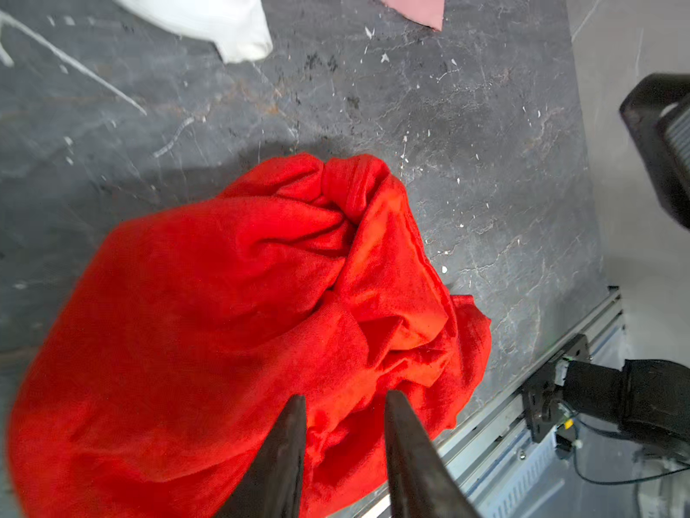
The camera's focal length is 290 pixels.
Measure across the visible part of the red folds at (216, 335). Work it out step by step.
Actual size ≈ 29.1 cm
Edge pixels: (48, 335), (490, 335)
Size in the image = 490 − 48 = 442 px
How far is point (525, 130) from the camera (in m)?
0.424
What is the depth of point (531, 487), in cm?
36.5
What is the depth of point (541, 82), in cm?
46.3
